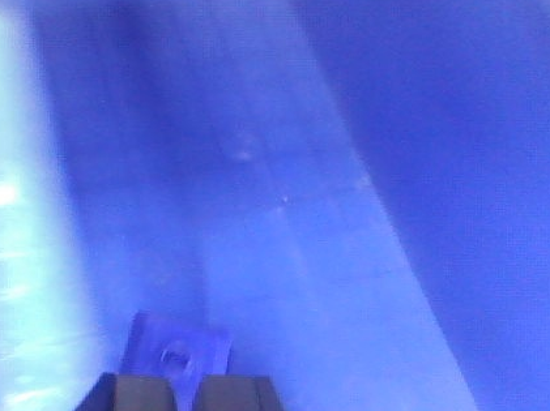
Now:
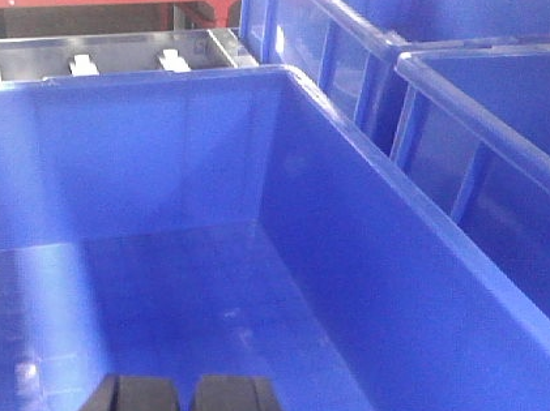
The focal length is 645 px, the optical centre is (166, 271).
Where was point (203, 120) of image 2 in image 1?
out of view
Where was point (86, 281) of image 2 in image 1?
[41, 82]
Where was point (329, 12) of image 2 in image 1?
out of view
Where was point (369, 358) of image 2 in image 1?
[427, 222]
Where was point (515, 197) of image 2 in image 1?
out of view
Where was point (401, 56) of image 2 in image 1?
out of view
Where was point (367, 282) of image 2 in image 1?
[448, 119]
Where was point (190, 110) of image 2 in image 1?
out of view
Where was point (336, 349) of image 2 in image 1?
[378, 195]
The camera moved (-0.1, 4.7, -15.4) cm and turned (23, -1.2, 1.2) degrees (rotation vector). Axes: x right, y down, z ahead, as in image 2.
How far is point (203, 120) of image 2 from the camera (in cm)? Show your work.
Match in image 1: out of view, so can't triangulate
Depth by eye ~ 60.5 cm
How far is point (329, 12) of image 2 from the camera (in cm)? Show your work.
Match in image 1: out of view, so can't triangulate
Depth by eye ~ 74.8 cm
